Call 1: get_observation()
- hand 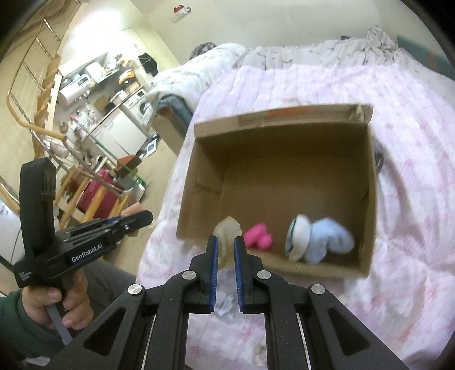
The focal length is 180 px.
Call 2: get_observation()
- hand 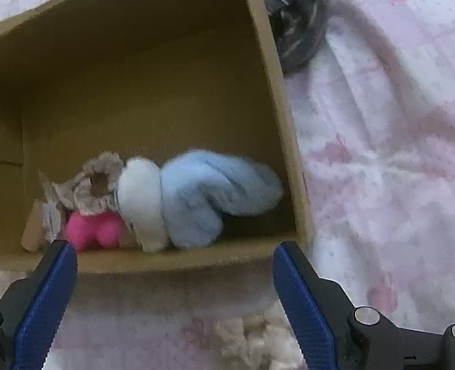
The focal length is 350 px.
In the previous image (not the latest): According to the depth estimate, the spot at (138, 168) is 2.103 m from the camera.
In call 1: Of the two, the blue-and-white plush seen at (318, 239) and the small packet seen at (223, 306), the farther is the small packet.
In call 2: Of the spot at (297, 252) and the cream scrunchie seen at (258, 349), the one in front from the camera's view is the spot at (297, 252).
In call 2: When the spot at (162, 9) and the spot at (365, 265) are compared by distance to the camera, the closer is the spot at (365, 265).
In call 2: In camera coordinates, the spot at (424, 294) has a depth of 0.183 m.
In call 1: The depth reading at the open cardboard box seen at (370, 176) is 0.153 m.
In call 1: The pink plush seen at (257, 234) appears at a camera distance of 0.267 m.
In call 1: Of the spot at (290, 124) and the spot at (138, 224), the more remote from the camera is the spot at (290, 124).
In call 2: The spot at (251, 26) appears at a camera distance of 0.266 m.
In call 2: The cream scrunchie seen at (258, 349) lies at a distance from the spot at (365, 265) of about 0.080 m.
